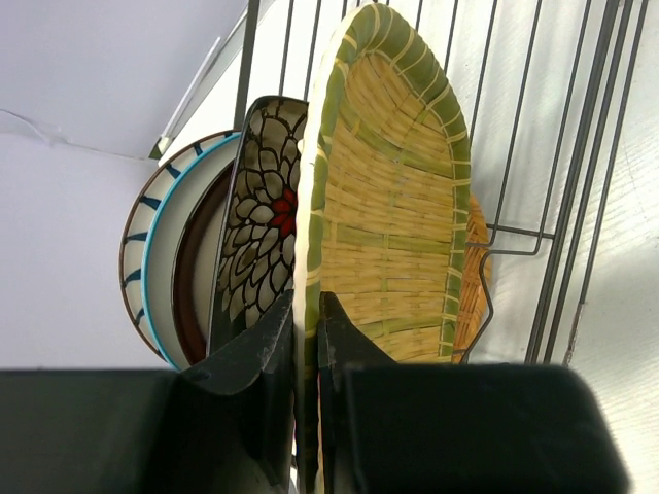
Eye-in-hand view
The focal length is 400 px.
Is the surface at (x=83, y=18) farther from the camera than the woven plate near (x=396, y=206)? yep
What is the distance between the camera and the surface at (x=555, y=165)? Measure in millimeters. Somewhere near 285 mm.
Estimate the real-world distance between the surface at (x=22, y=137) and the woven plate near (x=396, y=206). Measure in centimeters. Straight line: 52.9 cm.
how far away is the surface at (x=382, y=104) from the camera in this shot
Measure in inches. Its depth is about 6.7 in.
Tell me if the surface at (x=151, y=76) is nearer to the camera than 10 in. nope
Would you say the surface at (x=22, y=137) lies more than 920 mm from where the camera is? nope
